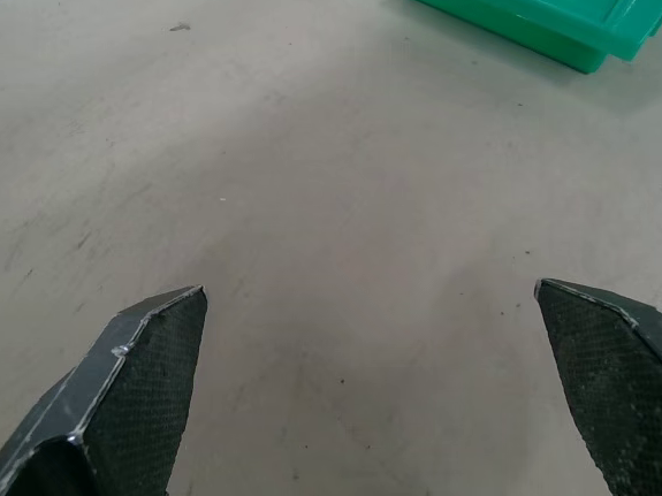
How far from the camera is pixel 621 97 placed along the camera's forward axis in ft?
0.576

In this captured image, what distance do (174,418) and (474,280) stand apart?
0.274 feet

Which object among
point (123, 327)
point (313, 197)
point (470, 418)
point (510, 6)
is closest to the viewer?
point (123, 327)

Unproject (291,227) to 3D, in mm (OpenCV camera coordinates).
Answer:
(-12, -6, 134)

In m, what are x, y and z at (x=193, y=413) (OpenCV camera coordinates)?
(-0.030, 0.037, 0.100)

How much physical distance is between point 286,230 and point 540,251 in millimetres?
74

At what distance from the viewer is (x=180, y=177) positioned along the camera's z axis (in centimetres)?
14.5

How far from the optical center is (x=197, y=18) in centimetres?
19.8

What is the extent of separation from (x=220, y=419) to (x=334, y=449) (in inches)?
1.02

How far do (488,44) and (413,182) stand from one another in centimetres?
9.2

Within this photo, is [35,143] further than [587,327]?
Yes

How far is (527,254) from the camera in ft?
0.429

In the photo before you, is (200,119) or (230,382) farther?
(200,119)

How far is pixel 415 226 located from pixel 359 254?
20 mm

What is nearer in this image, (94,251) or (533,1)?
(94,251)

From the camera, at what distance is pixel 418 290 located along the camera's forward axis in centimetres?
12.3

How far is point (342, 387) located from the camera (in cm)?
10.7

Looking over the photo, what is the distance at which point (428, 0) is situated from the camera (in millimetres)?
208

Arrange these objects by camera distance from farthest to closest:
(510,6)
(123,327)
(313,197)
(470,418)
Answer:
(510,6)
(313,197)
(470,418)
(123,327)

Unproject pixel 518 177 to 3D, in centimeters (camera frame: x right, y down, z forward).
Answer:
(6.2, -2.3, 14.9)

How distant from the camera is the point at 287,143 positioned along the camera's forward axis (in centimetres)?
15.5

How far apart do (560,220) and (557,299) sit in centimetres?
5.7

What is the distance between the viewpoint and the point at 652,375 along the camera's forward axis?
66mm
